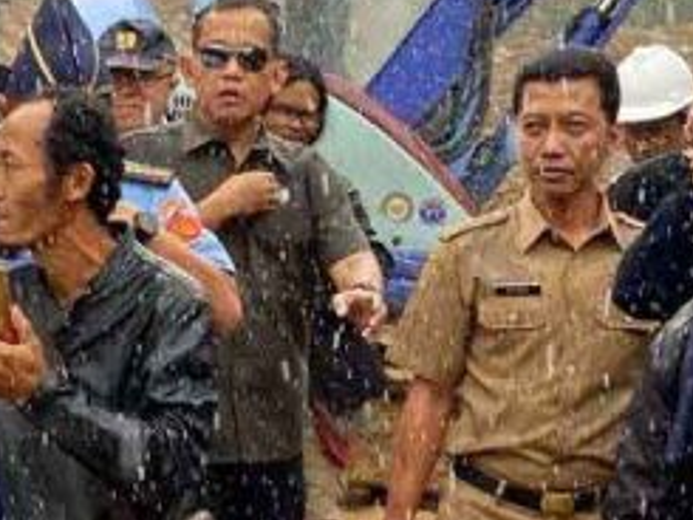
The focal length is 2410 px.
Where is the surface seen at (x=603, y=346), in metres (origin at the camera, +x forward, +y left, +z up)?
(5.71, -0.61, -0.20)

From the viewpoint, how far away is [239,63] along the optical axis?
6626mm

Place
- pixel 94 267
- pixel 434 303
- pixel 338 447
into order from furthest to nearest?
pixel 338 447 → pixel 434 303 → pixel 94 267

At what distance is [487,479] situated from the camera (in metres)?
5.79

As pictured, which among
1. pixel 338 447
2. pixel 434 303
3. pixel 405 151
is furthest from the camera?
pixel 405 151

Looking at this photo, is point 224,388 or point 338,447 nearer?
point 224,388

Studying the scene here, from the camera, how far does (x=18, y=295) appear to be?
15.6ft

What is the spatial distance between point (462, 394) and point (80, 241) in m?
1.48

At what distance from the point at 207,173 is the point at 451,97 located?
522 cm

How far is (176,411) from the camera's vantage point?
183 inches

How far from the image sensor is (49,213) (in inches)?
185

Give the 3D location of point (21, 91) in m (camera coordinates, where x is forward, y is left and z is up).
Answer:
(5.48, 0.74, 0.38)

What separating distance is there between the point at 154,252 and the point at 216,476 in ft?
5.07

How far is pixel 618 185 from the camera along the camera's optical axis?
638 cm

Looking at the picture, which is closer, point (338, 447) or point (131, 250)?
point (131, 250)

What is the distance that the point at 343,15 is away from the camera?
13.5 meters

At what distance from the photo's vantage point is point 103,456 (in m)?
4.53

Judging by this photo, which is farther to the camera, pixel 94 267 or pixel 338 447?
pixel 338 447

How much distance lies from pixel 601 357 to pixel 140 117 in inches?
110

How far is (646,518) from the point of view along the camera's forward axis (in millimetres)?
4331

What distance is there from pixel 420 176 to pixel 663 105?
14.1 feet

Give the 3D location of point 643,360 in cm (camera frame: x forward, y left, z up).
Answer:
(576, -71, -24)

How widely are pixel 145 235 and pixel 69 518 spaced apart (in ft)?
2.48
